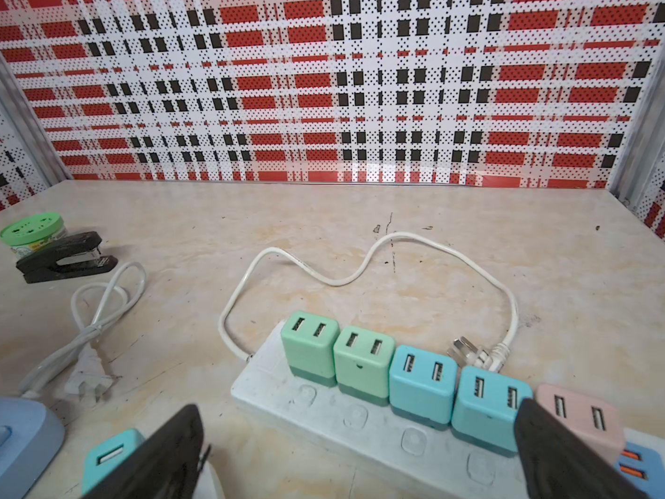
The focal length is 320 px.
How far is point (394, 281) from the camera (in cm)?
38.2
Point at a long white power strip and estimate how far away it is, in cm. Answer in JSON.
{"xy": [472, 481], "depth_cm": 19.0}
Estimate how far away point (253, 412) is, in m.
0.245
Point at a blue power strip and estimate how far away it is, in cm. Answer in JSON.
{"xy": [641, 465], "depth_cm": 19.3}
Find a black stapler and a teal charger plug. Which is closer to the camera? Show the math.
Black stapler: at (40, 267), depth ≈ 41.3 cm
Teal charger plug: at (422, 371), depth ≈ 19.7 cm
Comparison: 19.7 < 41.3
Closer to the camera: teal charger plug
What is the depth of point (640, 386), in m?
0.262
